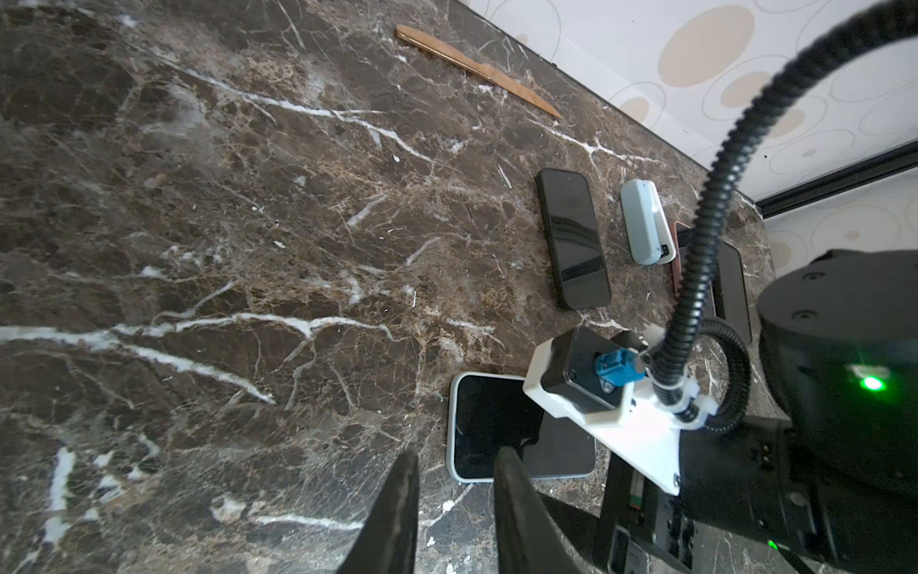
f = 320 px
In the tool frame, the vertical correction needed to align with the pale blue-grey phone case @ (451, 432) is 114 millimetres down.
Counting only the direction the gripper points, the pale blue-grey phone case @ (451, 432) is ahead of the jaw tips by 111 millimetres.
